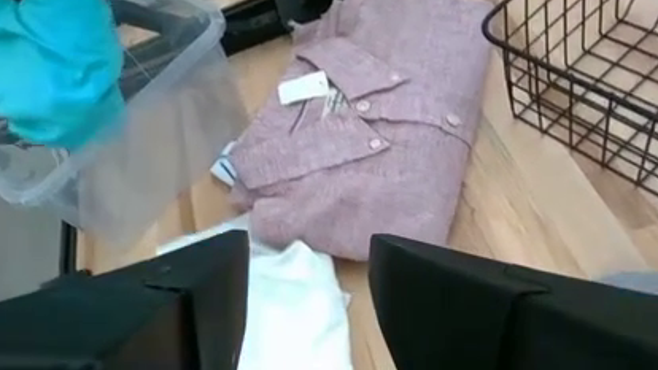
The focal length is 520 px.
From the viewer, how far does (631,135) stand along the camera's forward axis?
47.5 cm

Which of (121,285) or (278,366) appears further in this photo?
(278,366)

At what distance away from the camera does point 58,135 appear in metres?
0.42

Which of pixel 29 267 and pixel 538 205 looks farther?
pixel 29 267

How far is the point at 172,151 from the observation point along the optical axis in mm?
500

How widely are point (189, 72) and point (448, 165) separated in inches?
9.59

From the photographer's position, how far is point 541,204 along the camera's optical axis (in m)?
0.46

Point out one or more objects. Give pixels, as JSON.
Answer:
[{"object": "clear plastic bin", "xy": [153, 127]}]

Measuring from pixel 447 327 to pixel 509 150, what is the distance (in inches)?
17.48

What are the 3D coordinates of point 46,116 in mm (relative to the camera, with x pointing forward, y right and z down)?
(402, -236, -57)

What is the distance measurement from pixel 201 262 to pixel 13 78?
1.350ft

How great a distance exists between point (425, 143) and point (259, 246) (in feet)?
0.57

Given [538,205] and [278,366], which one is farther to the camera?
[538,205]

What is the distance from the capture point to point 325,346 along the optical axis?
1.289ft

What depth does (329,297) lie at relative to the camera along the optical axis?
40.8cm

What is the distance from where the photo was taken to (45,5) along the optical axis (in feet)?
1.22

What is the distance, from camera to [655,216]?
1.443ft

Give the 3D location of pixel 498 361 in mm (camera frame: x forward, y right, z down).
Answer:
(69, 21, 22)
